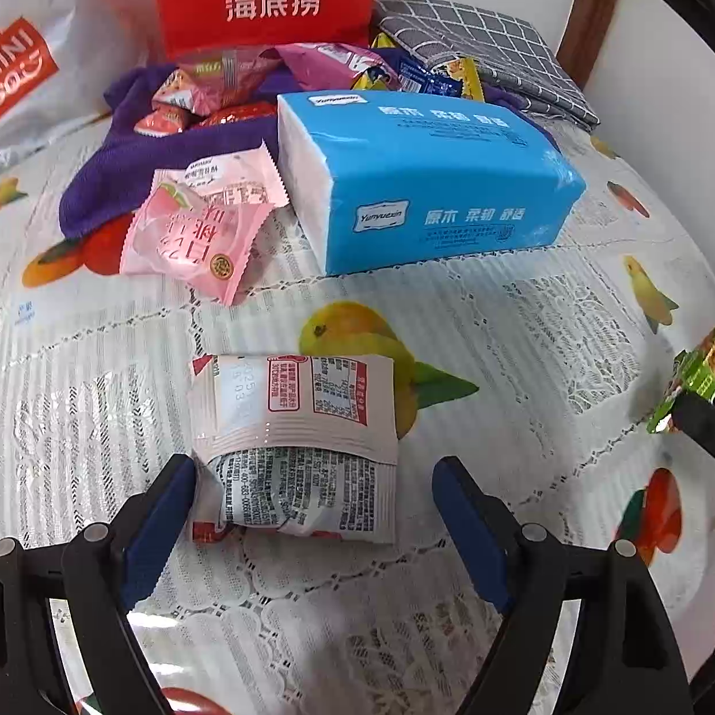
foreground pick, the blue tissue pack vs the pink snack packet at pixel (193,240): blue tissue pack
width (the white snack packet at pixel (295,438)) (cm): 7.1
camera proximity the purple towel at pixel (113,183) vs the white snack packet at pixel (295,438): white snack packet
